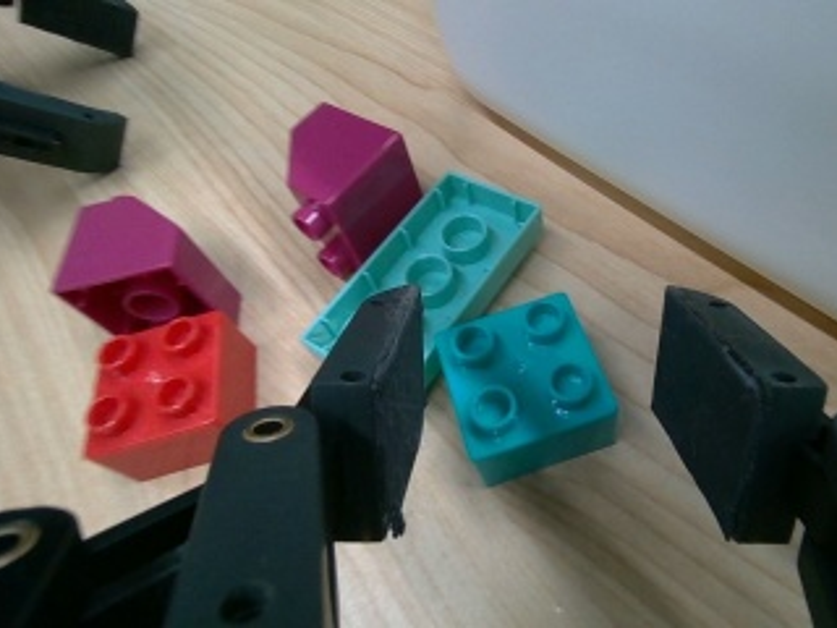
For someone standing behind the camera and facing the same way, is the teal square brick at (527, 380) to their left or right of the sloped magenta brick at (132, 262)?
right
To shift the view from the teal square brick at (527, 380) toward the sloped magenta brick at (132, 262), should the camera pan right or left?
left
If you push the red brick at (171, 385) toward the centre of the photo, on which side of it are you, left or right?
left
